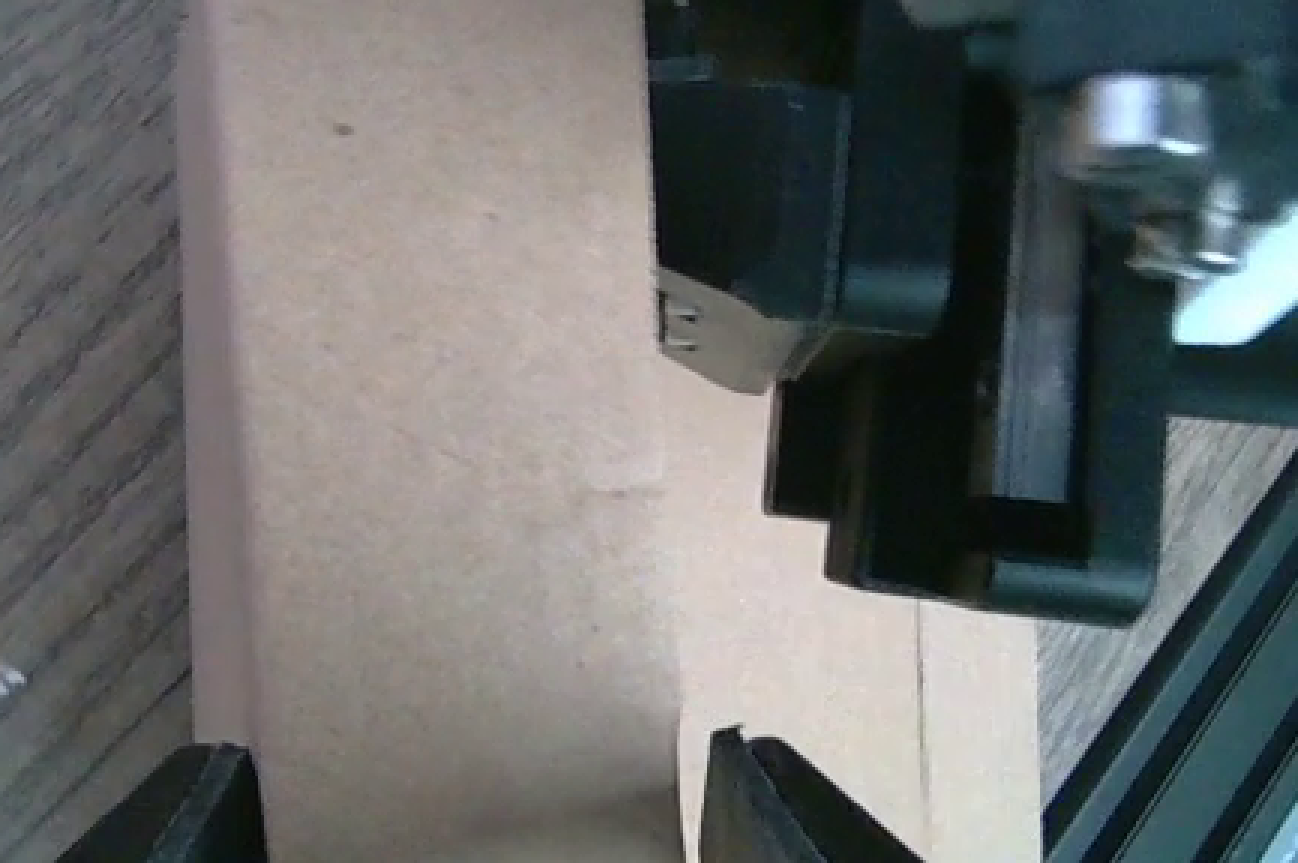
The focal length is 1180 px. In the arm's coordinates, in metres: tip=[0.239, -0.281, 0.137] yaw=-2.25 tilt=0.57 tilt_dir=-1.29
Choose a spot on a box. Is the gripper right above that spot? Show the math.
Box: pixel (496, 579)
Spot straight below the gripper: (484, 809)
Offset right in the image ≈ -0.006 m
Offset up in the image ≈ 0.021 m
Image right, in the arm's axes = (cos(yaw), sin(yaw)) = (cos(-2.25), sin(-2.25)) = (-0.628, -0.778)
Image up, in the arm's axes = (-sin(yaw), cos(yaw)) = (0.778, -0.628)
Move = offset right * image right + offset up * image up = -0.006 * (-0.628, -0.778) + 0.021 * (0.778, -0.628) = (0.020, -0.009) m
New position = tip + move = (0.239, -0.281) + (0.020, -0.009) = (0.259, -0.290) m
Length of the move = sqrt(0.020^2 + (-0.009)^2) = 0.022 m
Lined up (within 0.02 m)? 0.022 >= 0.02, so no
